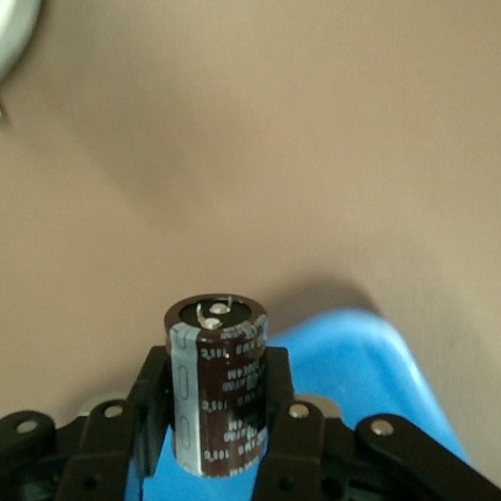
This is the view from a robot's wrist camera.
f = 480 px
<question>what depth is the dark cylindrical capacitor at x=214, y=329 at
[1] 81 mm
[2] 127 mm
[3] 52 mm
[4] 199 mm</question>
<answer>[2] 127 mm</answer>
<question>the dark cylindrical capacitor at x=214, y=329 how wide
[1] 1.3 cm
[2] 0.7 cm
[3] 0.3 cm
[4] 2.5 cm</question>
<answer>[4] 2.5 cm</answer>
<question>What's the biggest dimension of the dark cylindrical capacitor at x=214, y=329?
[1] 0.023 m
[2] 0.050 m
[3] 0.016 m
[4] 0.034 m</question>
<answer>[2] 0.050 m</answer>
